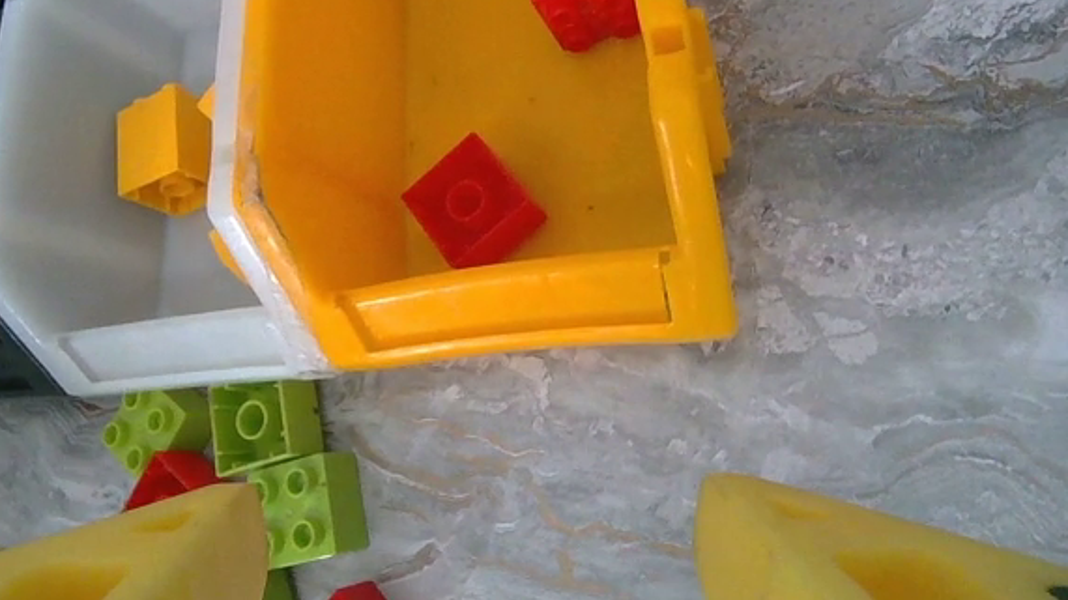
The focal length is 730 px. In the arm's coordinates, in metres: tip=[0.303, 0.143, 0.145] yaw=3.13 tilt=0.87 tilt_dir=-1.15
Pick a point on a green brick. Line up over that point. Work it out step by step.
Green brick: at (264, 423)
Spot straight below the gripper: (686, 496)
Offset right in the image ≈ -0.131 m
Offset up in the image ≈ 0.025 m
Image right, in the arm's axes = (cos(yaw), sin(yaw)) = (cos(3.13), sin(3.13)) = (-1.000, 0.012)
Image up, in the arm's axes = (-sin(yaw), cos(yaw)) = (-0.012, -1.000)
Move = offset right × image right + offset up × image up = -0.131 × (-1.000, 0.012) + 0.025 × (-0.012, -1.000) = (0.131, -0.027) m
Goal = tip + move = (0.303, 0.143) + (0.131, -0.027) = (0.434, 0.116) m
Distance to move = √(0.131² + (-0.027)²) = 0.134 m
Lined up before the move (within 0.02 m)? 0.134 ≥ 0.02, so no
